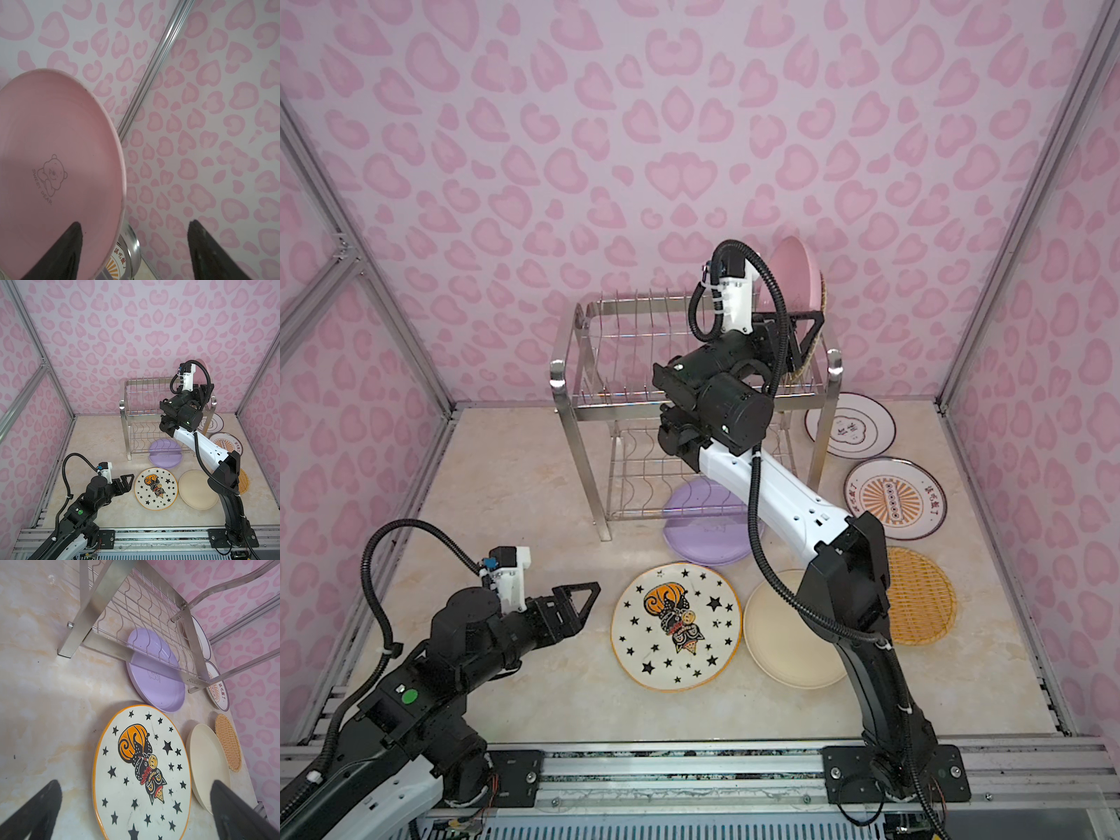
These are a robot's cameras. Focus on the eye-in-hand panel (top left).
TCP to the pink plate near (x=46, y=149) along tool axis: 0.091 m
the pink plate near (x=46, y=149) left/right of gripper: left
